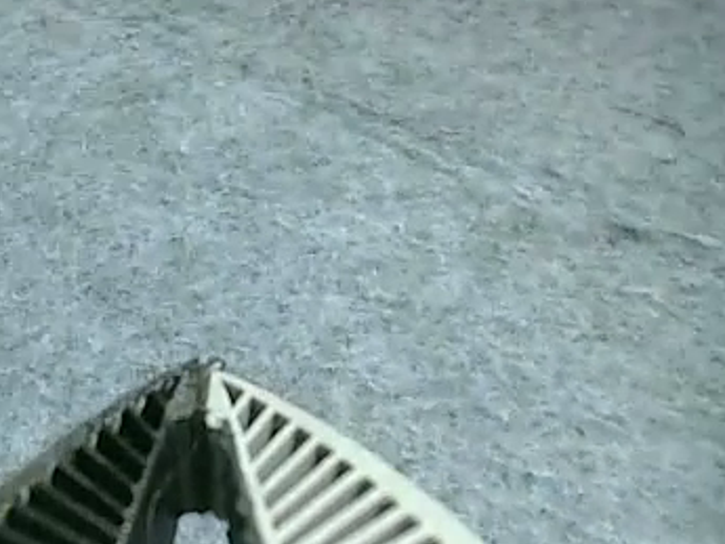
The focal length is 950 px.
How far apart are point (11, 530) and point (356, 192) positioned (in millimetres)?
156

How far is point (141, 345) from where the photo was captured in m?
0.217

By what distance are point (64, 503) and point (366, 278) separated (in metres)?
0.134

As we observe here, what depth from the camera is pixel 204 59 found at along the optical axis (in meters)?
0.261

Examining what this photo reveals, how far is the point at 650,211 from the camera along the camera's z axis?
236mm

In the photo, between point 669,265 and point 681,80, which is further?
point 681,80

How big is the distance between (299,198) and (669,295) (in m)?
0.088

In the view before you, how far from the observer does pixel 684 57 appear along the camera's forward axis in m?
0.259

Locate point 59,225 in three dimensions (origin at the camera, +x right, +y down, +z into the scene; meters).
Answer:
(-0.076, -0.012, 0.233)

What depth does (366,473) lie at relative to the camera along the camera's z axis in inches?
4.22

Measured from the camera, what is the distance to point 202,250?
0.754 feet

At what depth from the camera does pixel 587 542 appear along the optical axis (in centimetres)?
19.7

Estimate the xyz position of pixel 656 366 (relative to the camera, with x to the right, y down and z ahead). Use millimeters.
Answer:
(63, 20, 216)

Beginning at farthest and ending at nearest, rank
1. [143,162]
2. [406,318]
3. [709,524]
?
[143,162] → [406,318] → [709,524]

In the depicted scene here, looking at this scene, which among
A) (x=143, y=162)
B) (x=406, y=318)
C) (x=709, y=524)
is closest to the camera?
(x=709, y=524)

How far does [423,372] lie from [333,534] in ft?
0.383

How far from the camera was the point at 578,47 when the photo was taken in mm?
262

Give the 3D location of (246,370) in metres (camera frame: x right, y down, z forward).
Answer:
(-0.026, 0.022, 0.214)

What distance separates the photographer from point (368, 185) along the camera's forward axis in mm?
239

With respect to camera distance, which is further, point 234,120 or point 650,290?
point 234,120

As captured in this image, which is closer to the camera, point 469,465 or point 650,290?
point 469,465

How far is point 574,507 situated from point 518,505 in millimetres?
11
